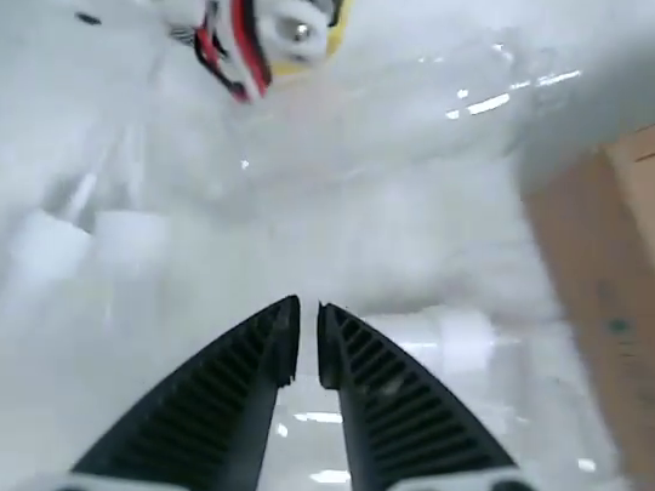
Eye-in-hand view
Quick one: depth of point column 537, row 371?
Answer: 20.5 centimeters.
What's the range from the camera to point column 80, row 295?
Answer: 20.8 centimeters.
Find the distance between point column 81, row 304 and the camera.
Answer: 20.7 centimeters.
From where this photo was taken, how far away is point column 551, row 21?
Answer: 23.5 centimeters.
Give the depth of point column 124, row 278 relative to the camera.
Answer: 20.9 centimeters.
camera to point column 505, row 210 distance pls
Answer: 21.8 centimeters.
